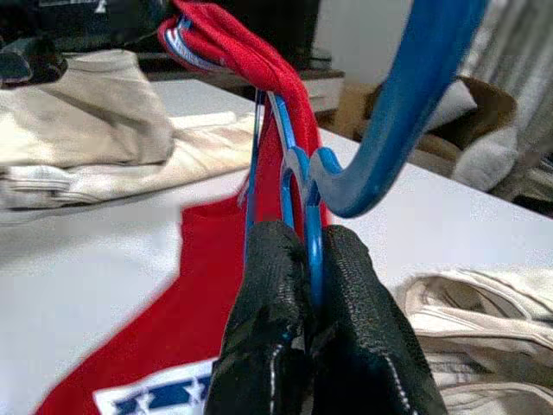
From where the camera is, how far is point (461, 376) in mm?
223

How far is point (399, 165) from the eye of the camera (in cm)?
6.4

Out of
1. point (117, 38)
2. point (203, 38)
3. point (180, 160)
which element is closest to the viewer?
point (203, 38)

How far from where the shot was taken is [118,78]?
43.5 cm

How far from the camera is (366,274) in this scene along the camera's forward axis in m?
0.071

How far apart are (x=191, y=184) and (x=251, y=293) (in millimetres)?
476

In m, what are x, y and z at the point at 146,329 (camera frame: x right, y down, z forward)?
(-0.107, 0.102, 0.289)

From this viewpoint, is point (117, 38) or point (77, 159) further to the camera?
point (77, 159)

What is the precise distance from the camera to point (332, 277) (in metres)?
0.070

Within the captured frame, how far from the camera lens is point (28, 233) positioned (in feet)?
1.247

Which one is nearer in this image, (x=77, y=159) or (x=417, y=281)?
(x=417, y=281)

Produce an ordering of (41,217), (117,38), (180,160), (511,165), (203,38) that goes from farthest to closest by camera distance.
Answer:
(511,165) > (180,160) > (41,217) > (117,38) > (203,38)

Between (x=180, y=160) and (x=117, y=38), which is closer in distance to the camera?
(x=117, y=38)

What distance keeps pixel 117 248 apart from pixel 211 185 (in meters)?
0.186

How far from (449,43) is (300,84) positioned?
7.6cm

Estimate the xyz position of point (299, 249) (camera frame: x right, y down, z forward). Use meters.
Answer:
(0.005, 0.009, 0.076)

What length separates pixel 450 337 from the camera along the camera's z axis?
213 millimetres

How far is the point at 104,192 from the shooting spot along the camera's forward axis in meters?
0.437

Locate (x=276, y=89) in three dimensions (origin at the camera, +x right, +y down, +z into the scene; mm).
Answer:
(0, -45, 135)

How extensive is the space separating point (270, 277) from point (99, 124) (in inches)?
20.09

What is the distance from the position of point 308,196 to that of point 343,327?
32 mm

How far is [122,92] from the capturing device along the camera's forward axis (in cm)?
44.5

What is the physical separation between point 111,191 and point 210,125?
0.248m
